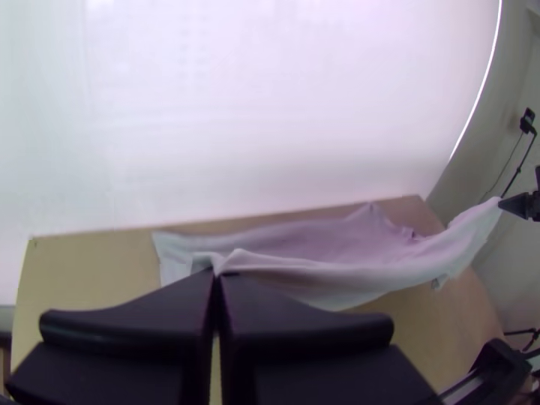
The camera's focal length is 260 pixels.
Of the surface at x=95, y=124 and the surface at x=54, y=211, the one in front from the camera's view is the surface at x=95, y=124.
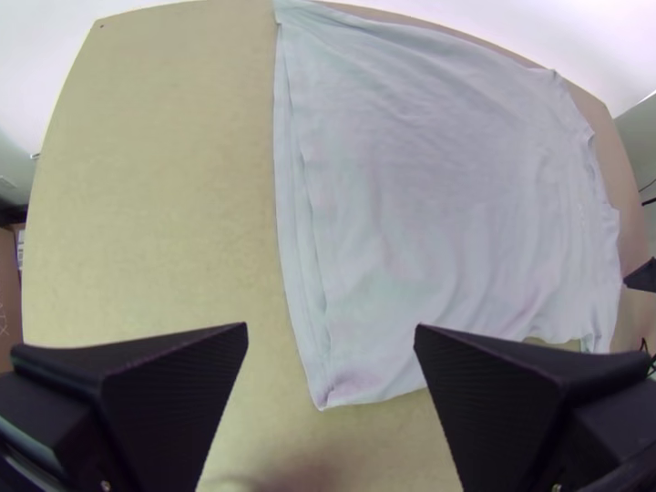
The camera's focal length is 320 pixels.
Of the surface at x=174, y=164 and the surface at x=569, y=162, the one in front from the camera's view is the surface at x=174, y=164.
